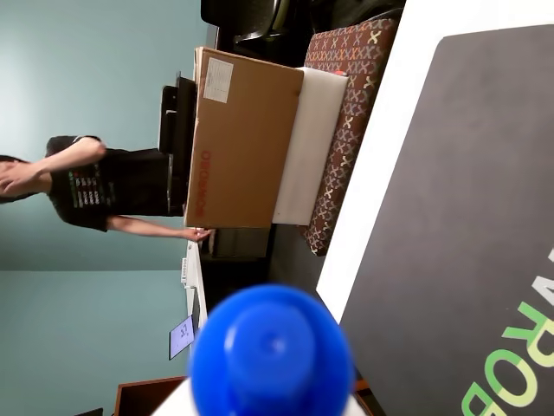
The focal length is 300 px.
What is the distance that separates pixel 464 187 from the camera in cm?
27.3

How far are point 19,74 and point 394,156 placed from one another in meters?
2.773

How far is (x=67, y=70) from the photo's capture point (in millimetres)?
2167

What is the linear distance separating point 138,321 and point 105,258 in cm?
81.2

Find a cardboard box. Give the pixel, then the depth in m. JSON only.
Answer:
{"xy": [243, 143], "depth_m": 0.698}

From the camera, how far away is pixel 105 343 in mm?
2321

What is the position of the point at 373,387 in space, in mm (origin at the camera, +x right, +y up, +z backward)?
(119, -213, -366)

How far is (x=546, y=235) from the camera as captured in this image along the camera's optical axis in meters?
0.210

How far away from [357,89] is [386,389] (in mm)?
592

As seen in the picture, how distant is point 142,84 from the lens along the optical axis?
233.0 cm

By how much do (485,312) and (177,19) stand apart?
8.656ft

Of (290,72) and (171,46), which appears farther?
(171,46)

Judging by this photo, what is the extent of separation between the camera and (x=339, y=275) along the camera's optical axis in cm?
45.0

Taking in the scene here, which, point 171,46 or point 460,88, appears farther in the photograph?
point 171,46

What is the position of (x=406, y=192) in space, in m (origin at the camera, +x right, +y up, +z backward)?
(0.147, 0.022, -0.337)

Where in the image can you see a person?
(87,185)

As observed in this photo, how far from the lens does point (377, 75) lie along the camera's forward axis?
2.128 feet

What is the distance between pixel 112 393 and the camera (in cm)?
199.4

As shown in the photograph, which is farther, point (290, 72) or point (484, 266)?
point (290, 72)
